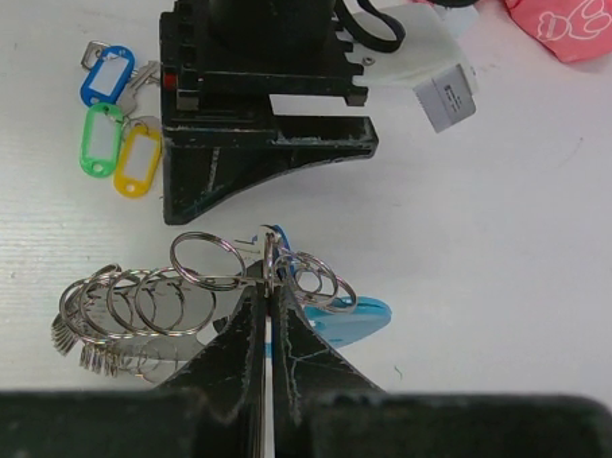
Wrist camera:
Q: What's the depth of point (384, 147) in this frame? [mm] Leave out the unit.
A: 413
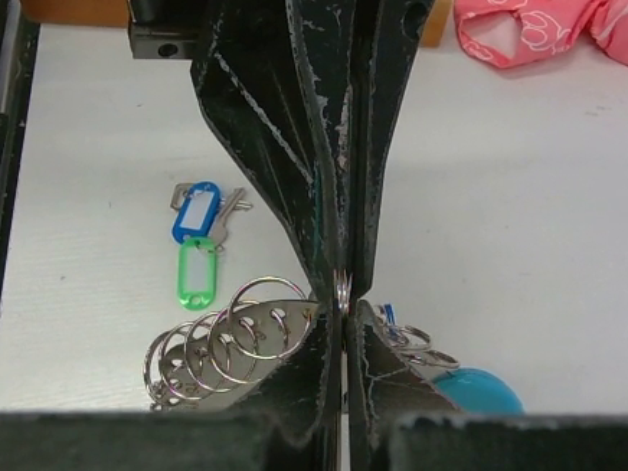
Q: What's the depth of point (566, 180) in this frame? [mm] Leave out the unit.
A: 417
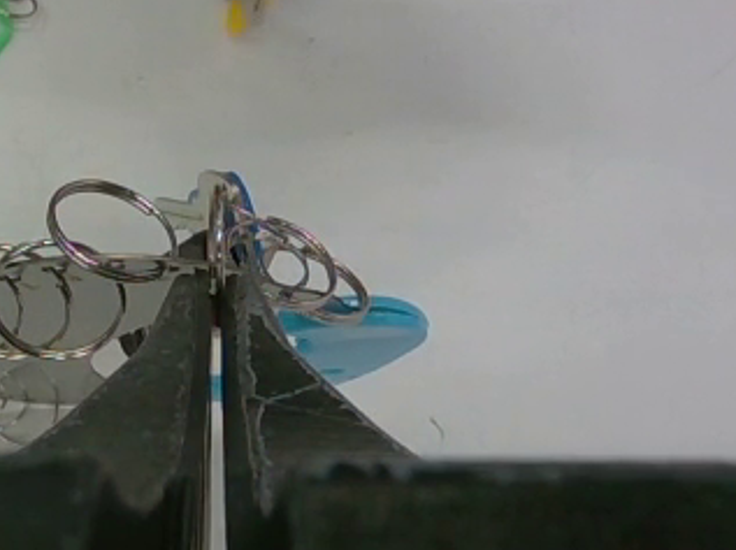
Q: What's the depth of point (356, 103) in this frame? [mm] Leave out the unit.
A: 384
